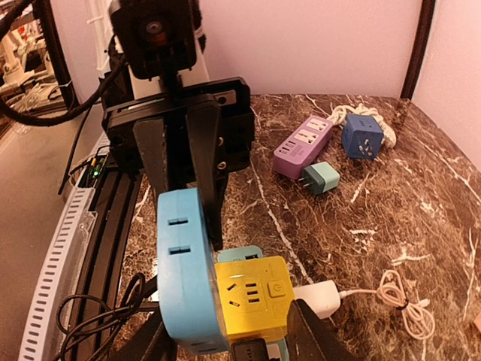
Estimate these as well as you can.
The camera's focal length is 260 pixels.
Which direction, left or right, is a sideways-moving arm going if it passes over the yellow block located at (x=256, y=291) before the dark-blue cube plug? -> right
After rotating the image 180 degrees, would the yellow block located at (x=256, y=291) be shown higher than the purple power strip? -> yes
If your gaze crosses the photo side to side and lands on the dark-blue cube plug later than the yellow block located at (x=256, y=291), which edge is it heading toward, right or left? -> right
If depth keying removed only the more distant of the yellow block located at (x=256, y=291) and the purple power strip, would the purple power strip disappear from the picture? -> yes
Pulled directly away from the camera, would the dark-blue cube plug lead the way ahead of the yellow block located at (x=256, y=291)? -> yes
